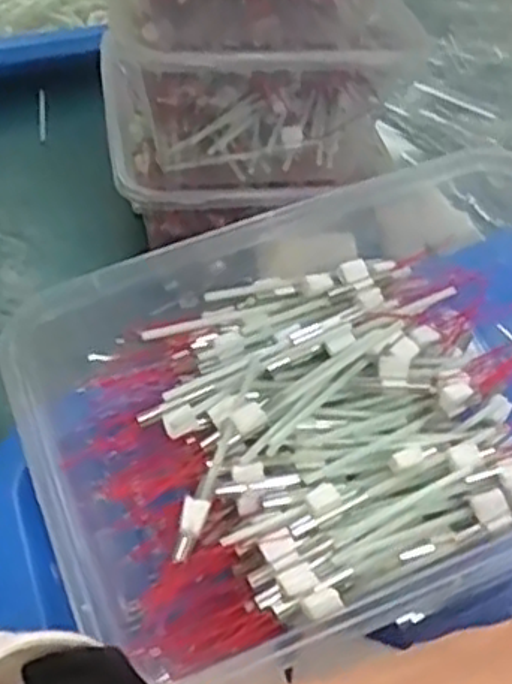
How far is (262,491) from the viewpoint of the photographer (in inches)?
9.50

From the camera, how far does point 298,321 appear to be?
10.33 inches

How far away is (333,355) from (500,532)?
66 mm

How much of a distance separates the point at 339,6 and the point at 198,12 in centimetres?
5.8

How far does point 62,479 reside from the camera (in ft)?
0.786

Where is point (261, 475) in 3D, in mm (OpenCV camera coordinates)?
(2, 36, 241)

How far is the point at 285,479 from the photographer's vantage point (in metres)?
0.243

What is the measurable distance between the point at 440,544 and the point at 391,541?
0.014 meters

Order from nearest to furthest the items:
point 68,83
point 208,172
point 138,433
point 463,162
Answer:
point 138,433, point 463,162, point 208,172, point 68,83

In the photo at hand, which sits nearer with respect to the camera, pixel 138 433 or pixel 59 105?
pixel 138 433

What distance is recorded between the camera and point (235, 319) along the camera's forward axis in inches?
10.29

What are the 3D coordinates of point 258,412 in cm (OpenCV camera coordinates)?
(0.1, 1.9, 24.1)

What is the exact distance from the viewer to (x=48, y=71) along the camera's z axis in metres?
0.548

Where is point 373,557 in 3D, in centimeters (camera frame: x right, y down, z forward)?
(3.0, 5.6, 22.9)

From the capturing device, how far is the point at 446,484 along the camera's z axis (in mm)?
235

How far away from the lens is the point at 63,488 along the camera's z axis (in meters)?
0.240

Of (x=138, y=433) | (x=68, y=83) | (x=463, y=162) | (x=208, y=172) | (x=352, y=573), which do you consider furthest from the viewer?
(x=68, y=83)

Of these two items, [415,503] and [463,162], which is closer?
[415,503]

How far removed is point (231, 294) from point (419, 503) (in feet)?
0.272

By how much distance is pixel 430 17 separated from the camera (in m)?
0.567

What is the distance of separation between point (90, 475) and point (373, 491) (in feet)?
0.251

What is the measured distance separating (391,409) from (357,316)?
0.029m

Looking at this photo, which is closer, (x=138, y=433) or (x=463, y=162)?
(x=138, y=433)
